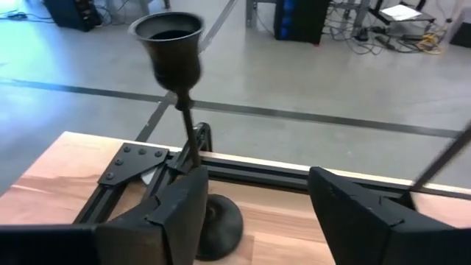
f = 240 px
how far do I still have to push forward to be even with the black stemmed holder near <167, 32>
roughly 3.4 cm

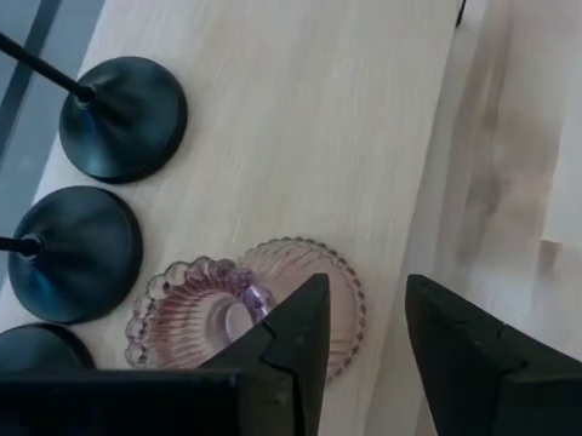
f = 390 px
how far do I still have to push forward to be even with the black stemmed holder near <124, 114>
roughly 10.0 cm

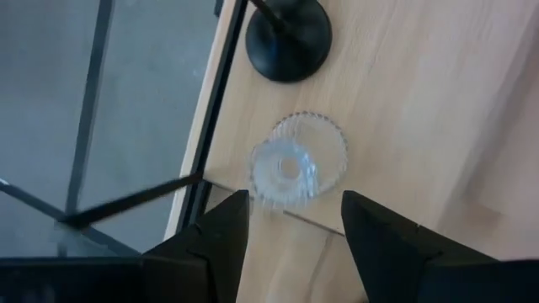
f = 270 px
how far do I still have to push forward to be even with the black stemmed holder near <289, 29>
roughly 12.3 cm

